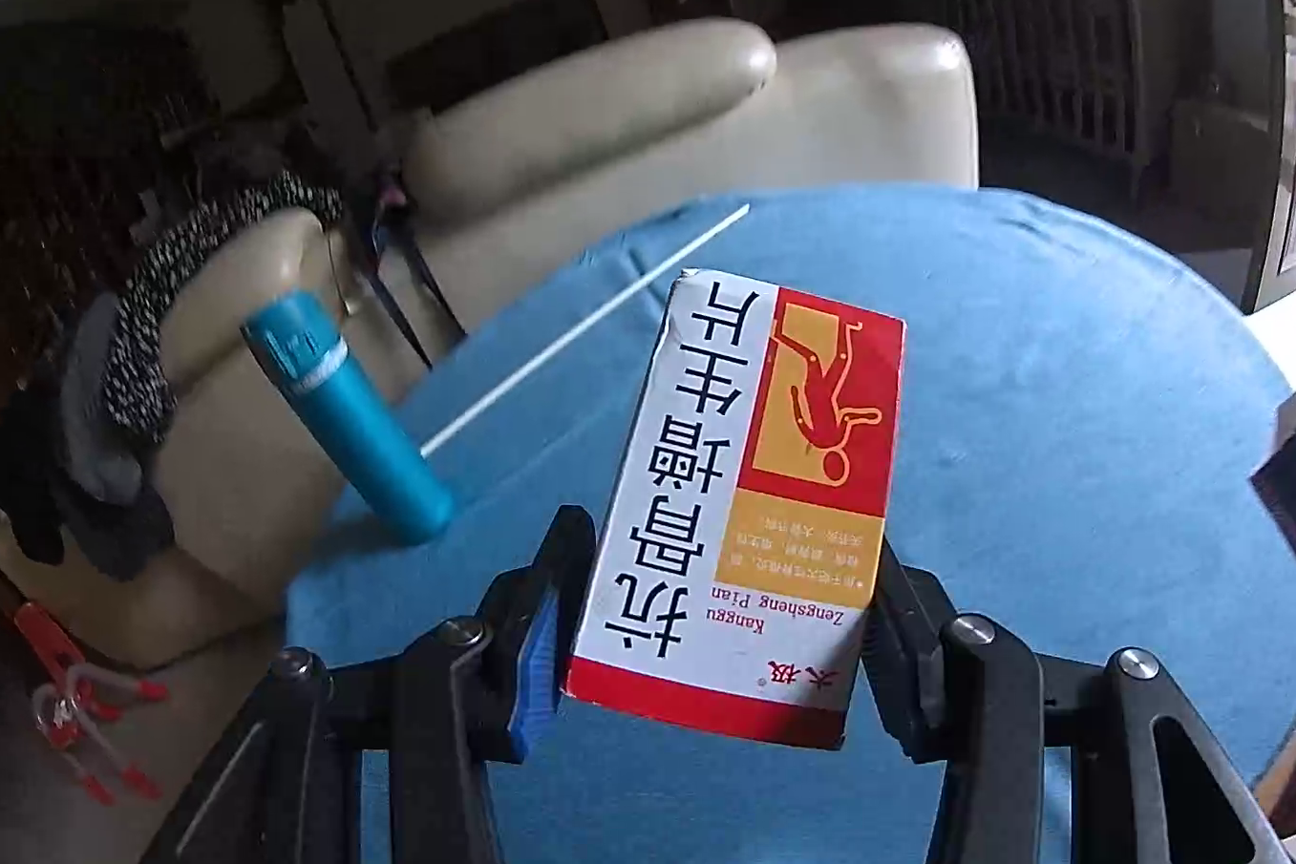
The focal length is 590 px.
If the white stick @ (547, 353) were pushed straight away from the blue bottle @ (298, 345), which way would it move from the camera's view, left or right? Right
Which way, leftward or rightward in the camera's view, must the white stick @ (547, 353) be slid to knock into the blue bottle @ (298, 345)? Leftward
